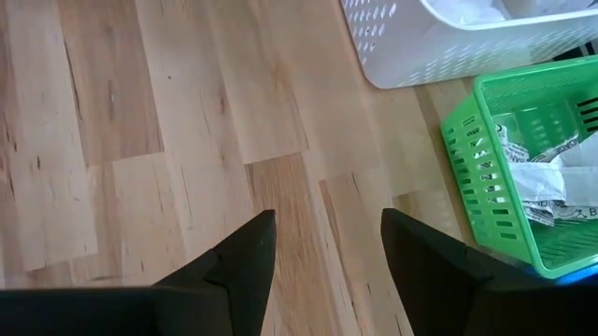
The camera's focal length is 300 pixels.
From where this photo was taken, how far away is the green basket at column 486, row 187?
about 0.180 metres

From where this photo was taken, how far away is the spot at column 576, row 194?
about 0.198 metres

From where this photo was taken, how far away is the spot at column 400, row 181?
about 0.208 metres

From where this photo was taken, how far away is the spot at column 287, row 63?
about 0.209 metres

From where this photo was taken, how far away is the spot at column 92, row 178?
about 0.172 metres

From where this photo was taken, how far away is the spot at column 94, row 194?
about 0.171 metres

